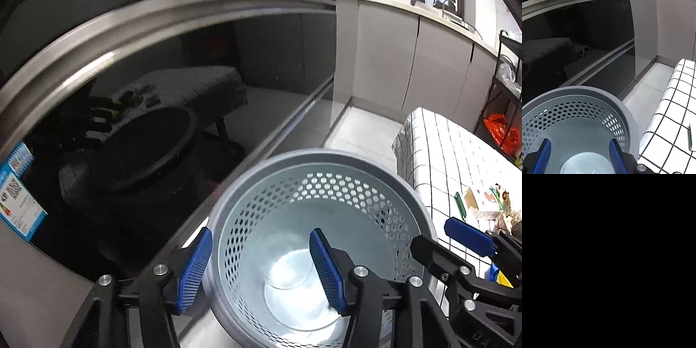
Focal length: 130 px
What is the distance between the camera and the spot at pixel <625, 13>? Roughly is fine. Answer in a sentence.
The range from the camera to the spot at pixel <625, 13> is 23 inches.
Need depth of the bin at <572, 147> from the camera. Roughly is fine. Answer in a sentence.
The distance from the camera to the bin at <572, 147> is 15 inches.
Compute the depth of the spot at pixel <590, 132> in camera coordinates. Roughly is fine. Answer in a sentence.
The range from the camera to the spot at pixel <590, 132> is 13 inches.
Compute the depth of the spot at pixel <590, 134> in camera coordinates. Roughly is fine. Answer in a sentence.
Measured from the camera, the spot at pixel <590, 134> is 13 inches away.
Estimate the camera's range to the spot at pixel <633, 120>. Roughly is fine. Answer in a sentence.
Seen from the camera, the spot at pixel <633, 120> lies at a depth of 8 inches.
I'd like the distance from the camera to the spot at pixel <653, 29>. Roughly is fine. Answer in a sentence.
Looking through the camera, the spot at pixel <653, 29> is about 38 inches away.
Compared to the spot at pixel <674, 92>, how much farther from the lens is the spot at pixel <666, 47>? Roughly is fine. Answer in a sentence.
The depth of the spot at pixel <666, 47> exceeds that of the spot at pixel <674, 92> by 33 inches.
